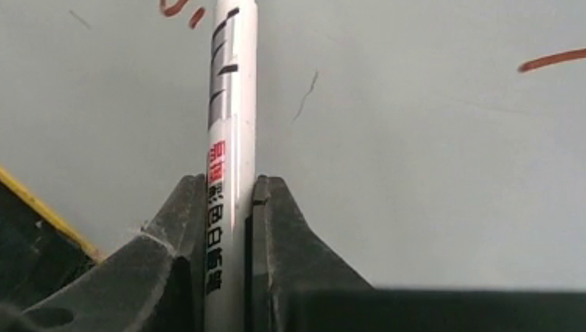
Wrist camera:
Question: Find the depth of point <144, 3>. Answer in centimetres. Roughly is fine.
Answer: 23cm.

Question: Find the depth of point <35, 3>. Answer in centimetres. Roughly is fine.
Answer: 25cm.

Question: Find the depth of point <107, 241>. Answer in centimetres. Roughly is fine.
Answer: 30cm.

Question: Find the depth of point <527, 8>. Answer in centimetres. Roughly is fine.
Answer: 18cm.

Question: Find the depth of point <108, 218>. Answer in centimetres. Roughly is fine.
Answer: 29cm.

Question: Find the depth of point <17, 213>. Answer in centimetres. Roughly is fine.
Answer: 33cm.

